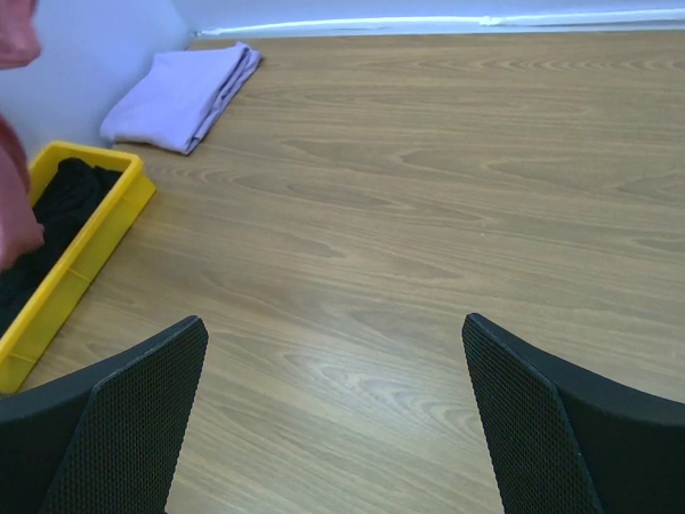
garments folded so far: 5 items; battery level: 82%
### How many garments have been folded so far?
So far, 5 items have been folded.

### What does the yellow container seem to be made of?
It seems to be made of plastic.

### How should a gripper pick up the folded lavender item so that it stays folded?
Grip all layers together, lift gently

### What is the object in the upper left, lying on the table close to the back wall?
A folded lavender cloth

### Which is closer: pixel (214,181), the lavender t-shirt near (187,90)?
pixel (214,181)

